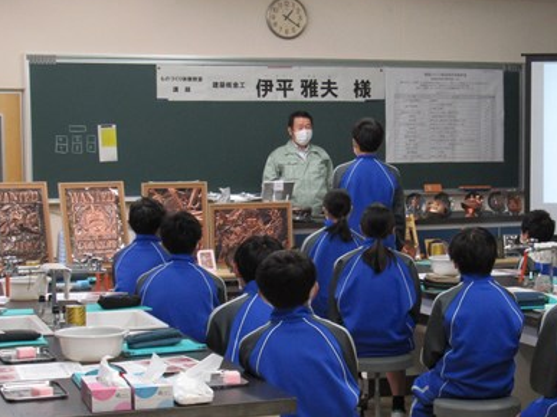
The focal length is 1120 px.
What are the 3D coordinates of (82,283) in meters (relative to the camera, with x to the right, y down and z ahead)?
(-1.01, 0.39, 5.88)

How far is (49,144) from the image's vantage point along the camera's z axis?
851 centimetres

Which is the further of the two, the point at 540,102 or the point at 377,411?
the point at 540,102

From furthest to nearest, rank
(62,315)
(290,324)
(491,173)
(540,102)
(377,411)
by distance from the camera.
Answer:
(491,173) → (540,102) → (377,411) → (62,315) → (290,324)

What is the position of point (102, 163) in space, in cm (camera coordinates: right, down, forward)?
(-133, -34, 866)

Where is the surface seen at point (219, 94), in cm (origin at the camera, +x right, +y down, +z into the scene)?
(-46, -89, 890)

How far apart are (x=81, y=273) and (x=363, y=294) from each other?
1731 millimetres

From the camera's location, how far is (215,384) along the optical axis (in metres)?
3.27

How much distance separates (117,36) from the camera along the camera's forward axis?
343 inches

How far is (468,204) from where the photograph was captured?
30.9ft

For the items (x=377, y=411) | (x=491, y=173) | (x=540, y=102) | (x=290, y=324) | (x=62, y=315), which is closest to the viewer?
(x=290, y=324)

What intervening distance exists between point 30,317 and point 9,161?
4.16 metres

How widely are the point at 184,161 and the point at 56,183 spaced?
3.24ft

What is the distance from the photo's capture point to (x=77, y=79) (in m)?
8.58

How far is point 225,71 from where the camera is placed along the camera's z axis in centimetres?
892

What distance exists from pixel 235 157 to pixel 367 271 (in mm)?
3868

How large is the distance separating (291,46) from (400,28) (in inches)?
39.0

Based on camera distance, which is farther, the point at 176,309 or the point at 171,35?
the point at 171,35

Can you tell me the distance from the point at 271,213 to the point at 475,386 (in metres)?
2.76

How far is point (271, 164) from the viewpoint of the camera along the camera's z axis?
870cm

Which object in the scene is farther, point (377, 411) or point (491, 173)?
point (491, 173)

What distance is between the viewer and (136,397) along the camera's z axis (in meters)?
3.00

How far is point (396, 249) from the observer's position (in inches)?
230
